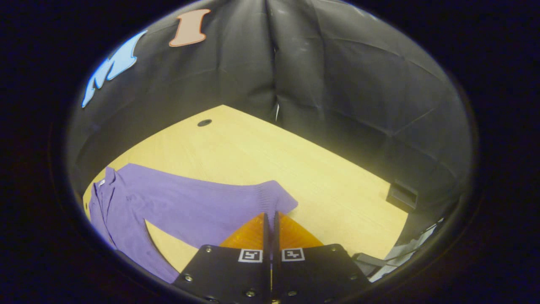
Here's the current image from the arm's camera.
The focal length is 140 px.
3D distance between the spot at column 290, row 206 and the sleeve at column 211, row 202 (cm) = 11.0
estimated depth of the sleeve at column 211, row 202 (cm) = 16.8
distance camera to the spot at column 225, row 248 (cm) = 6.3
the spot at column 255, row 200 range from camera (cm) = 17.0
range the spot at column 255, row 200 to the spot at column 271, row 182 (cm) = 4.1
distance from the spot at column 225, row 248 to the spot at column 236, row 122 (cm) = 36.8
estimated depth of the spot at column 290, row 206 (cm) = 16.3
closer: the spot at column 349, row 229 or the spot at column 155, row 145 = spot at column 349, row 229
